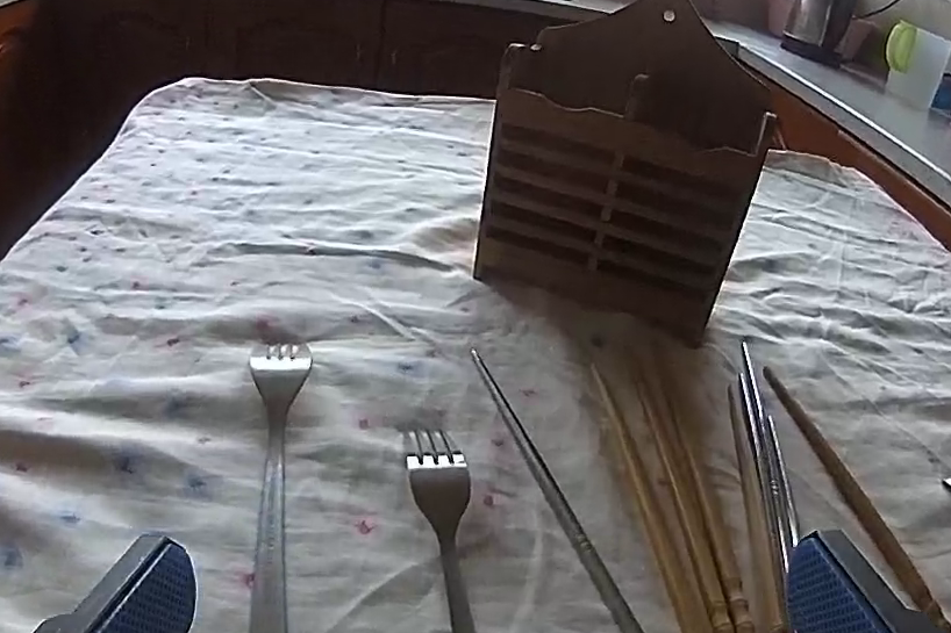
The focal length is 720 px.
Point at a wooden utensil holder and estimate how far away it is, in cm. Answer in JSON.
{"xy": [621, 186], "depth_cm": 37.6}
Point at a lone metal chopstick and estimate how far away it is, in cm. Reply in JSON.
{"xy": [586, 558], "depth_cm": 26.0}
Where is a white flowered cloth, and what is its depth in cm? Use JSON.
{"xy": [290, 221], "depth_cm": 45.3}
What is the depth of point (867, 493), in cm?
31.4
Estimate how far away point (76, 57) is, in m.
1.262
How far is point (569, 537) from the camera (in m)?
0.269
